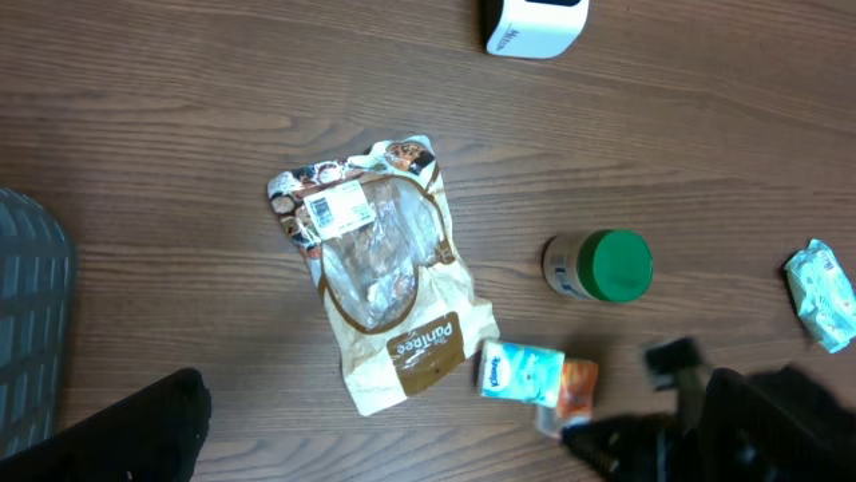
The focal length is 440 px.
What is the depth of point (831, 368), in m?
0.570
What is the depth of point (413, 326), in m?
0.382
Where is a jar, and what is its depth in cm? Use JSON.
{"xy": [598, 261], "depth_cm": 37.4}
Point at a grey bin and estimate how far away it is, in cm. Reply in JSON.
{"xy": [36, 249], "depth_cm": 25.3}
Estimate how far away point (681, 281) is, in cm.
50.6
